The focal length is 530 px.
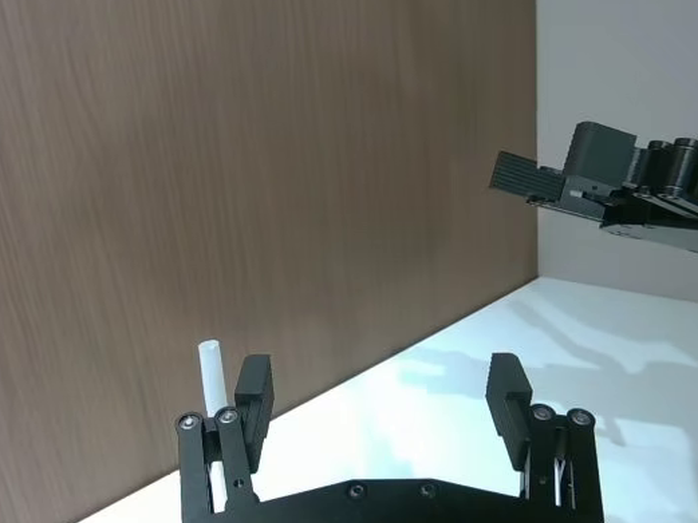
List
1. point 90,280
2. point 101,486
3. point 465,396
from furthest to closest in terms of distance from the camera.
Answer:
point 465,396
point 101,486
point 90,280

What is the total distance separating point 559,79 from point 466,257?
0.304m

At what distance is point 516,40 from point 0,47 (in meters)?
0.641

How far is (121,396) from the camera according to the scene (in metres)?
0.448

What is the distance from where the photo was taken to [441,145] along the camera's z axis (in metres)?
0.677

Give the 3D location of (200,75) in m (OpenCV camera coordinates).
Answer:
(-0.127, -0.159, 0.453)

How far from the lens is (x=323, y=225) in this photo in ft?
1.864

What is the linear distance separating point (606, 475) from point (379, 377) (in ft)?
0.869

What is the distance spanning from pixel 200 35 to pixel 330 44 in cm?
14.3

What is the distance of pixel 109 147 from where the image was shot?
0.413 metres

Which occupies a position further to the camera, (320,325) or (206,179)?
(320,325)

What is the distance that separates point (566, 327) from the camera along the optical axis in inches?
27.54

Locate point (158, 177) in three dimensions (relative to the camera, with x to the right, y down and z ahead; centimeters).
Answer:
(-15.8, -7.0, 44.2)

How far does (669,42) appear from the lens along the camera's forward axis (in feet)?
2.141

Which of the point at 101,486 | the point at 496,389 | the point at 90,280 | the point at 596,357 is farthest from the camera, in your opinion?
the point at 596,357

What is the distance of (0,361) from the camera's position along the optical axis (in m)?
0.385

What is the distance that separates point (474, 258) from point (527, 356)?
0.588 ft

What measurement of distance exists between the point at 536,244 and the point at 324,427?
0.521 meters

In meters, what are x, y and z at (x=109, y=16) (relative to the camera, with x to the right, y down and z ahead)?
(-0.181, -0.185, 0.399)

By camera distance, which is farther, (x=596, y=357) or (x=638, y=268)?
(x=638, y=268)

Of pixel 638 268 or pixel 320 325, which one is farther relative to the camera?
pixel 638 268

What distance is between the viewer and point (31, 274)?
1.279 ft

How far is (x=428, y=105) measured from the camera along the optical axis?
64.8 centimetres
